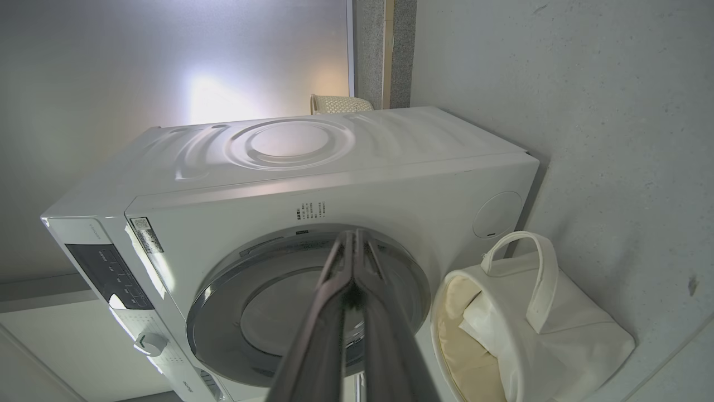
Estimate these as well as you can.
Which of pixel (x=222, y=386) and pixel (x=186, y=272) is at the greater distance from the camera?
pixel (x=222, y=386)
Would you say pixel (x=85, y=166) sits under 2 m away from the camera?
yes
What's the depth to pixel (x=230, y=268)? (in m) Round it.
approximately 0.44 m
